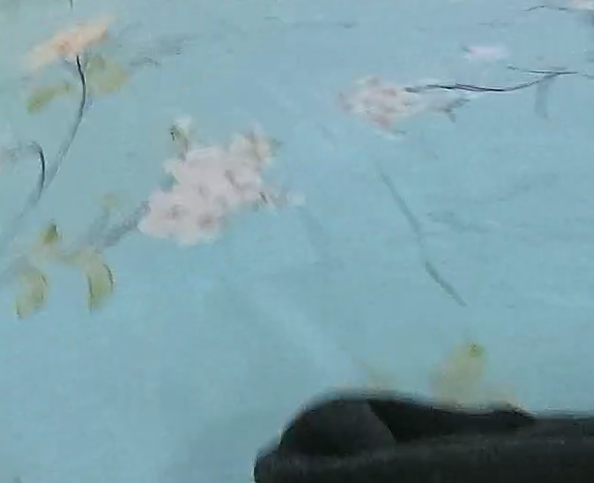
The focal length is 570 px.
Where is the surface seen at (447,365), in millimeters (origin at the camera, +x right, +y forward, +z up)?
(54, 196, -44)

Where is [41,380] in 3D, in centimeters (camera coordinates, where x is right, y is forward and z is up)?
(-10.3, 20.5, -4.8)

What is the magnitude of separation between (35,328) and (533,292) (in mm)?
207

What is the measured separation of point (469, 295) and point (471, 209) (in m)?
0.048

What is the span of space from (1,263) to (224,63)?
0.556ft

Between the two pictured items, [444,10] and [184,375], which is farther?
[444,10]

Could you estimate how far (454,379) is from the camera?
0.191 meters

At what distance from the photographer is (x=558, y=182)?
256 mm

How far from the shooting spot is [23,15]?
1.367 feet

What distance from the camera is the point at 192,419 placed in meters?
0.189

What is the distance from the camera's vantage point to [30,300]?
232 mm

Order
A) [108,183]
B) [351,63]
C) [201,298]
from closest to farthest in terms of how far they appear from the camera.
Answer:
1. [201,298]
2. [108,183]
3. [351,63]

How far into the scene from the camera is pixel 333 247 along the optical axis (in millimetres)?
237

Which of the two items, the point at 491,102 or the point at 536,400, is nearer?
the point at 536,400

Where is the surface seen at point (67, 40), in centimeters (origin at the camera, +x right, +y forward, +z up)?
(-17.1, 37.6, 15.1)

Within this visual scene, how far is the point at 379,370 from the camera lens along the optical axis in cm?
19.7

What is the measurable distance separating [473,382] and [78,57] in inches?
12.82

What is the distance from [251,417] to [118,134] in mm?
182

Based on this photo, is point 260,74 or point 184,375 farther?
point 260,74

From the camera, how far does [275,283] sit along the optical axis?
22.7 cm

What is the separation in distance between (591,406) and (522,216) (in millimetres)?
96

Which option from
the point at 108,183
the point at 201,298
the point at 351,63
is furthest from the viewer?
the point at 351,63

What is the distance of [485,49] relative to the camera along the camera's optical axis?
1.097ft
